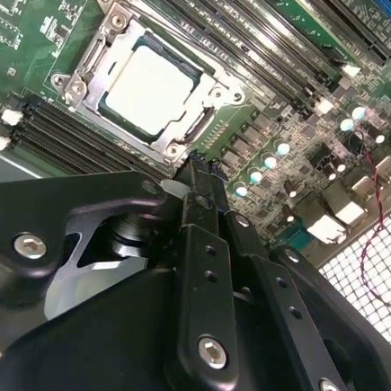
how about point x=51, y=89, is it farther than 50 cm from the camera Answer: Nope
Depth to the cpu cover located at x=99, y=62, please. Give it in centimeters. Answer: The depth is 20.0 cm.
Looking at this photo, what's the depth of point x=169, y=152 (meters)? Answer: About 0.233 m.
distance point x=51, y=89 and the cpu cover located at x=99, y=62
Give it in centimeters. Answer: I get 3.7 cm.
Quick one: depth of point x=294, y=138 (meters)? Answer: It's roughly 0.240 m from the lens.
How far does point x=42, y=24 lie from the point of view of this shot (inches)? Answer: Approximately 7.6 in.
